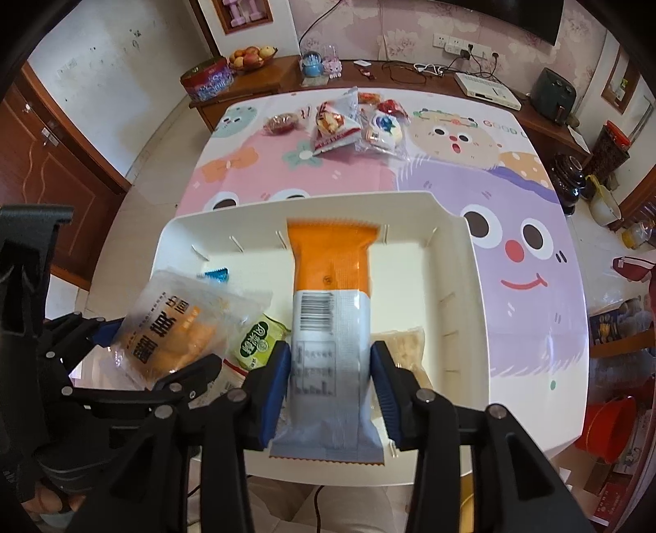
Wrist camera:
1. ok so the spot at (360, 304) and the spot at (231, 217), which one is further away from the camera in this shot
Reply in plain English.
The spot at (231, 217), by depth.
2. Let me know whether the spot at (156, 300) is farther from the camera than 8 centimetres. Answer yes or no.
Yes
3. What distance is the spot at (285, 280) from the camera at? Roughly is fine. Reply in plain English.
About 29 centimetres from the camera.
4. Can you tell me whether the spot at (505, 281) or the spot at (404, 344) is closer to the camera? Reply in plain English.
Looks like the spot at (404, 344).
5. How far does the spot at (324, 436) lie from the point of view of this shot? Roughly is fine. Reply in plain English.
10 centimetres.
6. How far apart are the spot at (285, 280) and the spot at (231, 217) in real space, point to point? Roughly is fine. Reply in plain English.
Around 10 centimetres, point to point.
